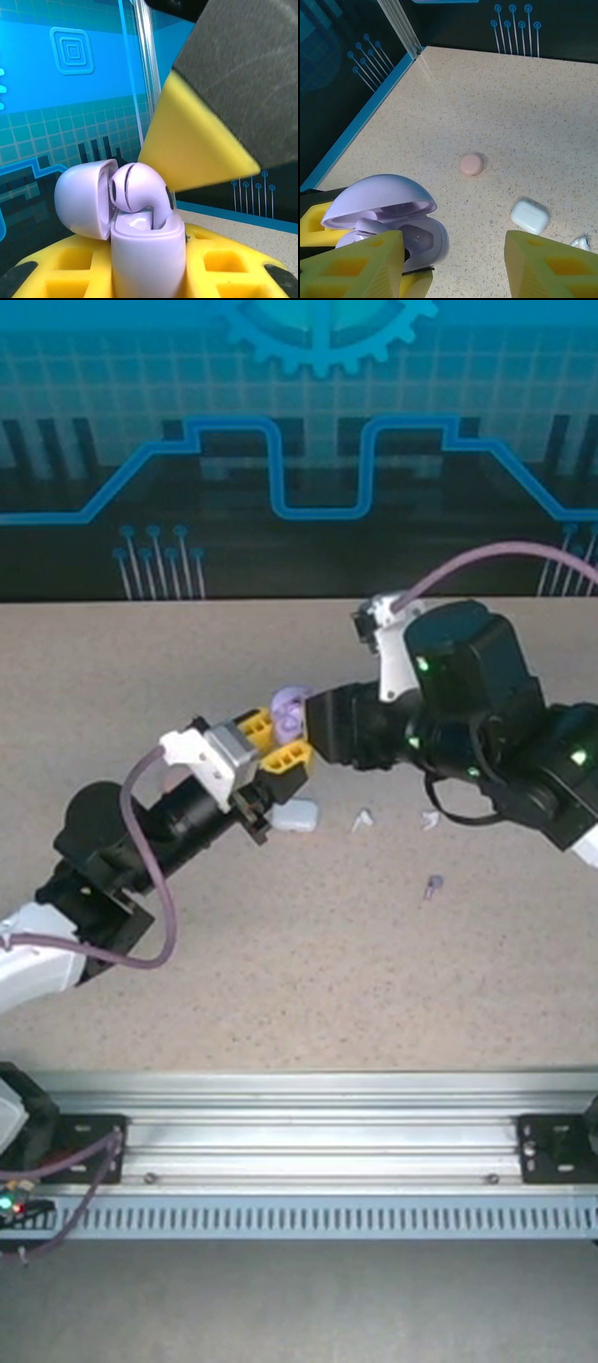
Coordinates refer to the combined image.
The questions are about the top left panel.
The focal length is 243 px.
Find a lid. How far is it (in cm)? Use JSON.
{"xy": [82, 197], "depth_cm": 6.2}
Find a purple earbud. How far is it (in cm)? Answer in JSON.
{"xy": [136, 191], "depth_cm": 6.7}
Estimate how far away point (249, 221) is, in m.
0.701
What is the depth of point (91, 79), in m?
0.677
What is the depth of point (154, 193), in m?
0.068
